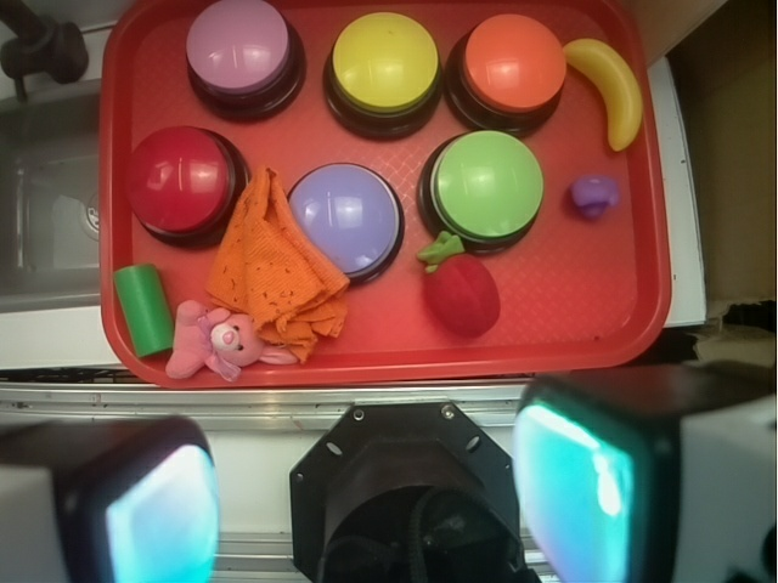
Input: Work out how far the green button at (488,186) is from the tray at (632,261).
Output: ~0.135 m
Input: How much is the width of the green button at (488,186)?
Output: ~0.076 m
